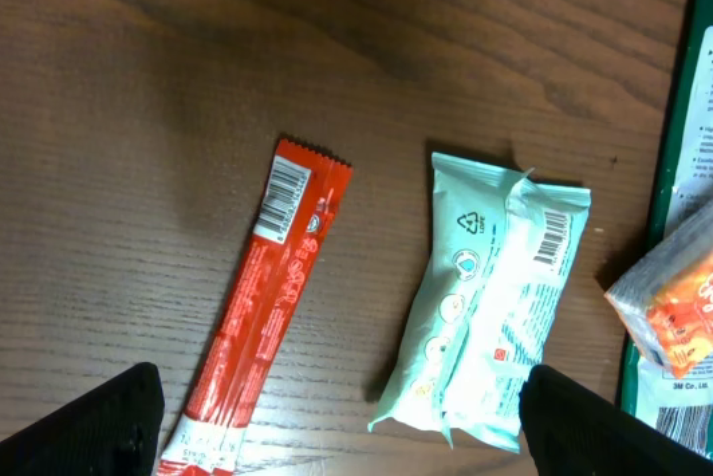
1. Annotating this image, I draw a line starting at the gripper and ending at the pale green pack at column 509, row 221. Does it head left or right?
Right.
2. Project the centers of the red stick pack at column 310, row 176 and the pale green pack at column 509, row 221 onto the image's horizontal axis. Which end of the resulting interval, right or left, comes from the pale green pack at column 509, row 221?
Right.
